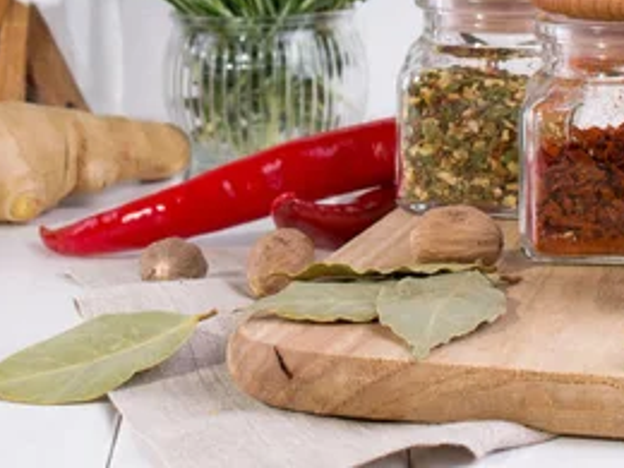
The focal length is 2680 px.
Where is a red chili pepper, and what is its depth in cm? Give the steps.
Position in the image: (238, 190)
Edge pixels: (46, 246), (394, 142)
Size in pixels = sqrt((394 - 46)**2 + (246 - 142)**2) = 363 px
Physical size ~ 12.5 cm
Distance = focal length * physical size / size in pixels = 2680 * 12.5 / 363 = 92.3 cm
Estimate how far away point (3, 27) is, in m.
1.00
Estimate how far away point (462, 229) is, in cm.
80.1
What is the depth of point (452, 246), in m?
0.80
